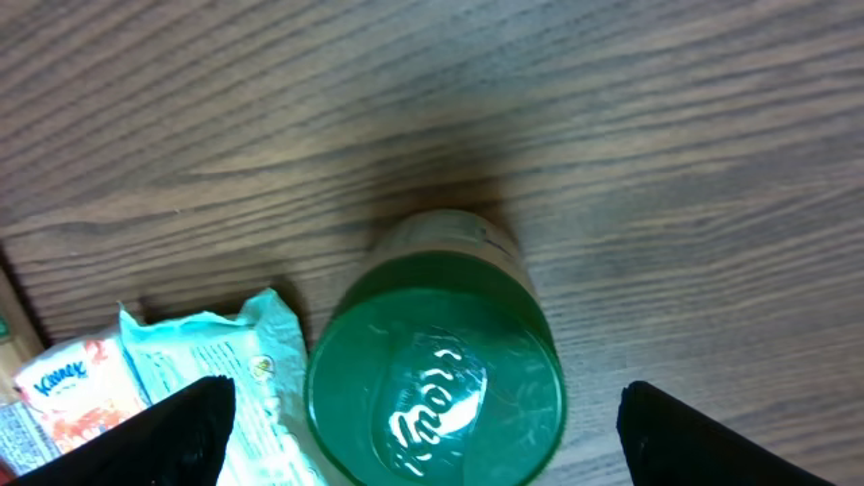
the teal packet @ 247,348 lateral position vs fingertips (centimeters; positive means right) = -7
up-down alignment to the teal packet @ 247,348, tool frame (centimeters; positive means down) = 4
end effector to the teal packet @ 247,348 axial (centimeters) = 7
